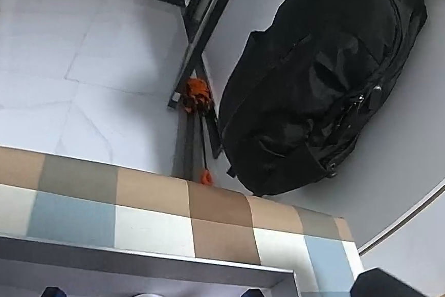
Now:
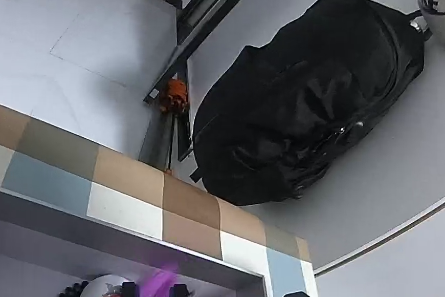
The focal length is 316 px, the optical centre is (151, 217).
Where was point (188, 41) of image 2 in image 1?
[198, 38]
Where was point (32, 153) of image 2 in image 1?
[53, 189]
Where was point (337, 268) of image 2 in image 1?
[382, 241]
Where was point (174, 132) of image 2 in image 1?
[204, 131]
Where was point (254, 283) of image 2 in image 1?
[287, 279]
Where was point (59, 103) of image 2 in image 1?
[84, 126]
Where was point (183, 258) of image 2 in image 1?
[207, 268]
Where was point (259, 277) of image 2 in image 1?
[290, 272]
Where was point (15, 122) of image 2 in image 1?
[32, 163]
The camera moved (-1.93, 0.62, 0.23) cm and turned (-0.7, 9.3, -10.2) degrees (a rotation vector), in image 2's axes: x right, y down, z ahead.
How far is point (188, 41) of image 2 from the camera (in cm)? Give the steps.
Same point in image 1: (198, 38)
Lens distortion: too large to triangulate
Depth by eye ≈ 87.9 cm
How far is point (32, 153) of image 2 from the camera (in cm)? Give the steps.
Same point in image 1: (53, 189)
Lens distortion: too large to triangulate
Depth by eye ≈ 21.3 cm
